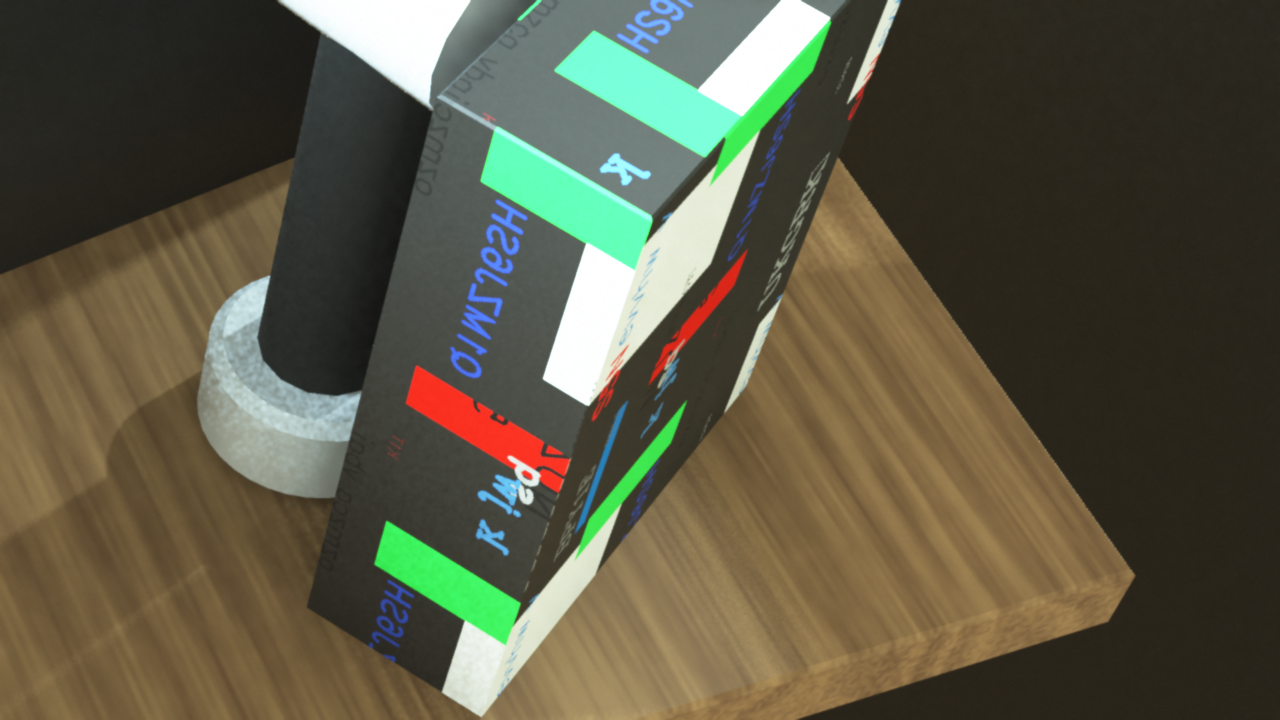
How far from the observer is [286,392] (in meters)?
0.851

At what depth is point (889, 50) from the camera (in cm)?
157.5

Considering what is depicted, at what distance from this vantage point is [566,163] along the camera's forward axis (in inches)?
27.11

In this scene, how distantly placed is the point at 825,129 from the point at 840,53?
0.045m

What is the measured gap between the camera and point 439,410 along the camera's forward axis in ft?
2.499

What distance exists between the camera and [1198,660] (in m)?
1.448

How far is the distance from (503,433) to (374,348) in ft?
0.137

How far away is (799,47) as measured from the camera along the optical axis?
73.8 centimetres

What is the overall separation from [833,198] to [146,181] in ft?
0.816

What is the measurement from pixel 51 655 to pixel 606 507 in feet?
0.538

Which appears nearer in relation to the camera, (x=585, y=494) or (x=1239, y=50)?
(x=585, y=494)

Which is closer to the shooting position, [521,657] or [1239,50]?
[521,657]

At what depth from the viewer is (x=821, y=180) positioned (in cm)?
86.5

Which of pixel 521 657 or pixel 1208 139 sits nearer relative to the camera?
pixel 521 657

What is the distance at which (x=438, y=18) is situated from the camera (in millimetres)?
731

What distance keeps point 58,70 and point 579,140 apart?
22.3 cm

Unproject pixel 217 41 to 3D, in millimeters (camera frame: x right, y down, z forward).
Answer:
(-132, -99, 892)

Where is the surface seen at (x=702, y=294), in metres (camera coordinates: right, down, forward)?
(0.017, -0.018, 0.791)

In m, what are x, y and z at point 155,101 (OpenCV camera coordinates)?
(-0.151, -0.081, 0.892)

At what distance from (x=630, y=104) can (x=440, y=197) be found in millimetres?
53

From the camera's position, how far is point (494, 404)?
749 mm
